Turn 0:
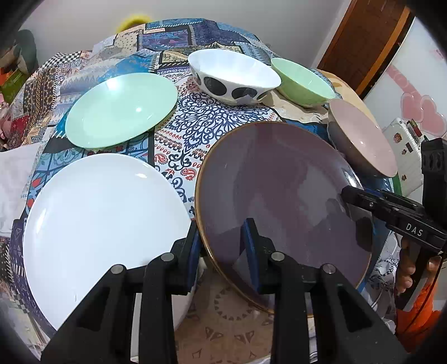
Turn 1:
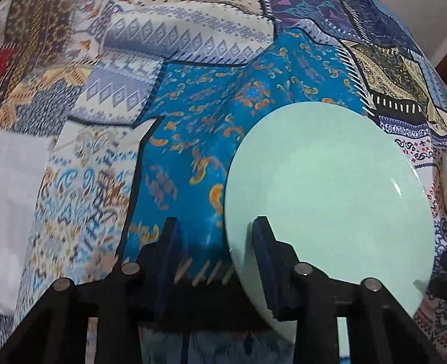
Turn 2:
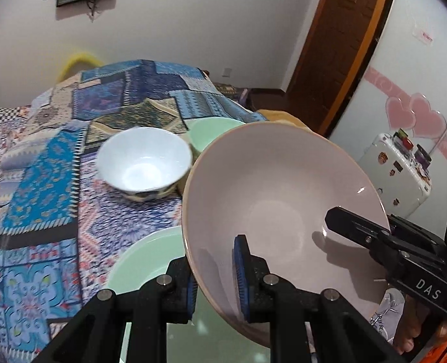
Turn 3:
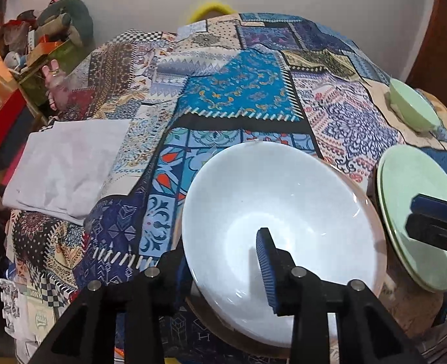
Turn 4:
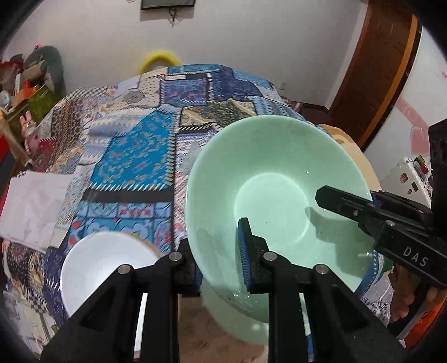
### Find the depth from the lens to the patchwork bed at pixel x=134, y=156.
311 millimetres

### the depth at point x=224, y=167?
112 millimetres

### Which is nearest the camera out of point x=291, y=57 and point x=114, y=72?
point x=114, y=72

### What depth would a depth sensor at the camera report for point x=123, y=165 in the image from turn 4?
292 millimetres

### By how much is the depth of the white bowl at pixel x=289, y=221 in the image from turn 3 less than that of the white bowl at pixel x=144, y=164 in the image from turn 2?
164 millimetres

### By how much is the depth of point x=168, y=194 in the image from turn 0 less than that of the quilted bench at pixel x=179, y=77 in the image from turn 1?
113 millimetres

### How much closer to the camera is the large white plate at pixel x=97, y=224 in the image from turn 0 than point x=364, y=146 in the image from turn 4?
862 millimetres

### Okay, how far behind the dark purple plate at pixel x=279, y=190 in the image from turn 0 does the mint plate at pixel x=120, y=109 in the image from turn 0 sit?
45 millimetres

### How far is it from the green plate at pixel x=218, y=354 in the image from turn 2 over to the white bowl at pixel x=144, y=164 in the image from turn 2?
286 millimetres

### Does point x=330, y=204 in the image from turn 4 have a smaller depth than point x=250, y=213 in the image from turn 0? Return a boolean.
true

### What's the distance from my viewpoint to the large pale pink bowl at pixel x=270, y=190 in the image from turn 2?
138 millimetres

